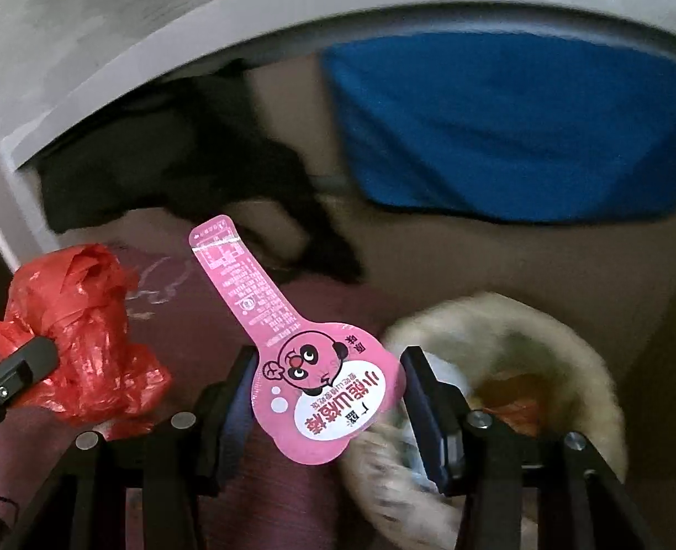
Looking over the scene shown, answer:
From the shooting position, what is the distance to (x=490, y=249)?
0.332 meters

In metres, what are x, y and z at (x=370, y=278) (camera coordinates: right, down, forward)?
(0.039, 0.004, 0.411)

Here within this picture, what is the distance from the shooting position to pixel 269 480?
0.847 feet

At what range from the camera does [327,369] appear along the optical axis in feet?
0.362

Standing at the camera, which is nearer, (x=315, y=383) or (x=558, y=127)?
(x=315, y=383)

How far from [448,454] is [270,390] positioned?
0.061 metres

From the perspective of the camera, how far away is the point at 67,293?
124 mm

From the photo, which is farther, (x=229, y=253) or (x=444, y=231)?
(x=444, y=231)

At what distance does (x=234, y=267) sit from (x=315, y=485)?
27.8 centimetres

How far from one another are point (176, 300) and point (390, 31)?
1.390 ft

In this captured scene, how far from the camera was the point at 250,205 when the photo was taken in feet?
1.363

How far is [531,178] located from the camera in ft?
0.854

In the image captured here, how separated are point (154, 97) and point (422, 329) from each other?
0.405 meters

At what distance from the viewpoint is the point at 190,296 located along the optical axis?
447 mm

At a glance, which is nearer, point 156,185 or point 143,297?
point 156,185

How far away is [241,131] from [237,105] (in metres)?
0.025

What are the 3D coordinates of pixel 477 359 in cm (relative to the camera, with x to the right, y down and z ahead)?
(14.4, 8.7, 32.3)

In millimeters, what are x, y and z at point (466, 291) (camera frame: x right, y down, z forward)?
(149, 19, 375)

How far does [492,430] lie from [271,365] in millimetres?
73

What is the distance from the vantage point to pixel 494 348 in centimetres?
32.0

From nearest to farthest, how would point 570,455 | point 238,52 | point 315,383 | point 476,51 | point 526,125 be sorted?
point 570,455 < point 315,383 < point 476,51 < point 526,125 < point 238,52

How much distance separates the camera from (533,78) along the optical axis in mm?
207

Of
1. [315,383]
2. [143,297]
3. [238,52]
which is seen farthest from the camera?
[143,297]
